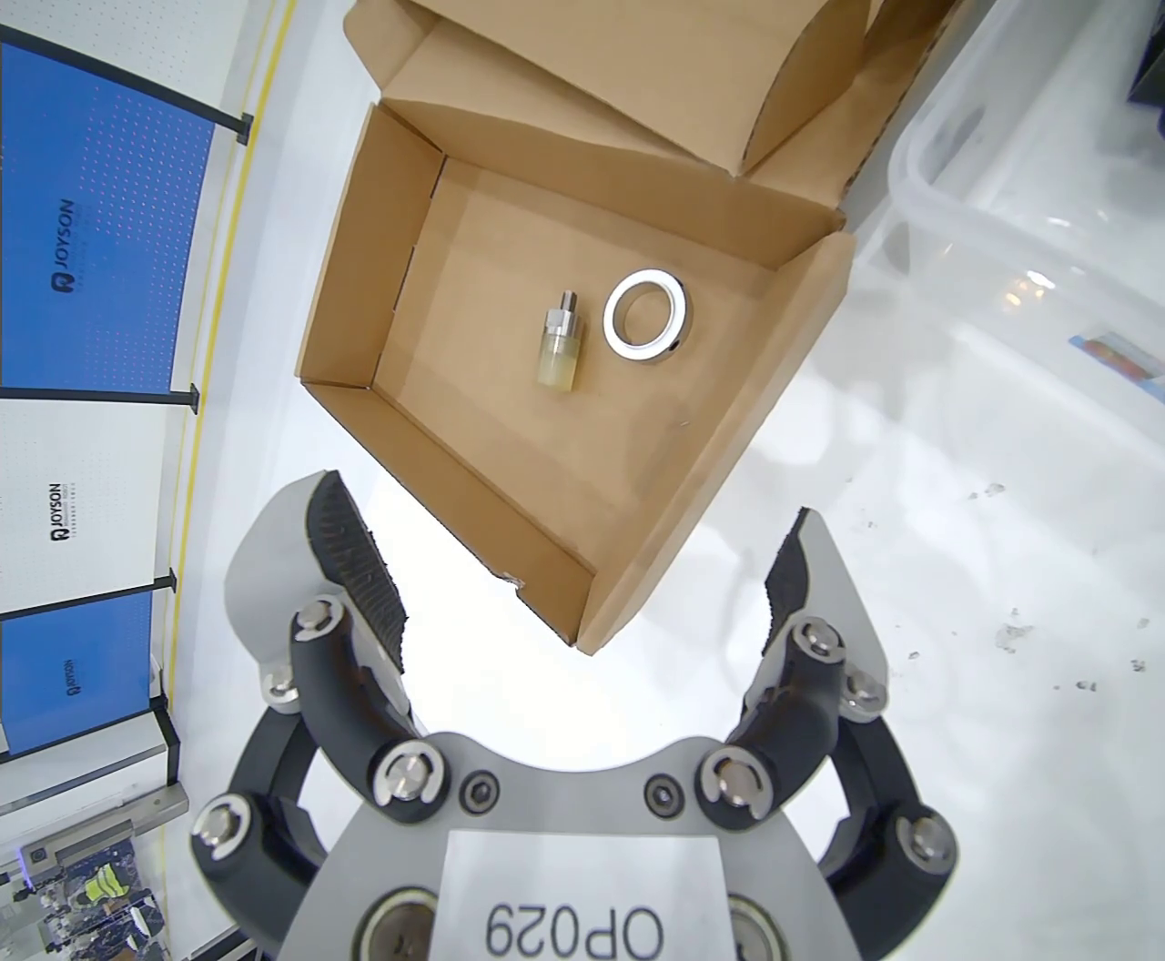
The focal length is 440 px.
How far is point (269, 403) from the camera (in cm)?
170.8
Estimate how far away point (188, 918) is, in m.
2.989
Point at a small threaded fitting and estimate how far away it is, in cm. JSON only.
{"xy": [562, 344], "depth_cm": 26.8}
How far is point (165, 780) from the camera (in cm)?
298.1
